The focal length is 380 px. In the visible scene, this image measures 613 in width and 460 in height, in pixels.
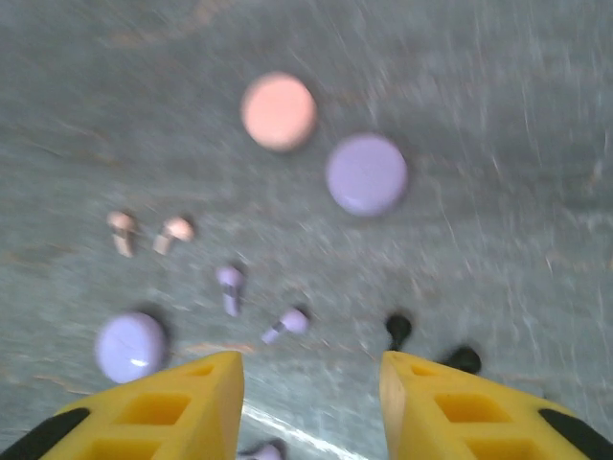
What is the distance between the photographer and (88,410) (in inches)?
2.48

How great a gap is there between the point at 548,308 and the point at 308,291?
14.1cm

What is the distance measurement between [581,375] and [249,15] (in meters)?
0.321

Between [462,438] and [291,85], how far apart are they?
0.230 metres

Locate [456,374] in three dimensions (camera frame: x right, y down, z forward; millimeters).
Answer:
(30, 30, 76)

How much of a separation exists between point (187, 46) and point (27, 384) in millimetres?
299

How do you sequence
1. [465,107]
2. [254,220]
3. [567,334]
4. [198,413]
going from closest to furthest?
[198,413]
[567,334]
[465,107]
[254,220]

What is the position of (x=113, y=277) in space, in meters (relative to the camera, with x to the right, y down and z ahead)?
(-0.152, 0.039, 0.288)

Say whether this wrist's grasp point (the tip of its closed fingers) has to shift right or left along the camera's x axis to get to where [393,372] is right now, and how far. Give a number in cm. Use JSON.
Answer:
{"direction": "right", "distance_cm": 1.7}

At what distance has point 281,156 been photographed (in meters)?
0.264

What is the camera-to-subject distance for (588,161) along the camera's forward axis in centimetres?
21.3

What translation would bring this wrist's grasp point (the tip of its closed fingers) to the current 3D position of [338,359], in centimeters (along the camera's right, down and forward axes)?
(1.8, 4.9, 14.4)

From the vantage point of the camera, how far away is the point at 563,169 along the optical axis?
216 mm

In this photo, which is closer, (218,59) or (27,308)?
(218,59)

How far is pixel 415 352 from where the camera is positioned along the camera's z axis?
8.88 inches

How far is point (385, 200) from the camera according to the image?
0.223 metres

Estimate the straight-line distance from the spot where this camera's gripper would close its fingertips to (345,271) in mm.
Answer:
151

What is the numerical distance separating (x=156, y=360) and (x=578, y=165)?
0.960 ft

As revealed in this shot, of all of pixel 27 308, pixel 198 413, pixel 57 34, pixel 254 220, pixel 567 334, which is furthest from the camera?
pixel 57 34

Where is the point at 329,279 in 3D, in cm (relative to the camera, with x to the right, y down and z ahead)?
(1.2, 3.4, 24.5)

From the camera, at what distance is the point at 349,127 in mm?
253

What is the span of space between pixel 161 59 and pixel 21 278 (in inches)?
8.53

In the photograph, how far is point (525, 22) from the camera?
0.231m

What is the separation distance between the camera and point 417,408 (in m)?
0.064

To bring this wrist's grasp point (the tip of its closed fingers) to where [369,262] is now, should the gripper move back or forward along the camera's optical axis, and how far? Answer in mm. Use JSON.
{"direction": "forward", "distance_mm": 146}

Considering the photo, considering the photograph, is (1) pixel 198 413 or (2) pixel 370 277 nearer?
(1) pixel 198 413

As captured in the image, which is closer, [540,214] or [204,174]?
[540,214]
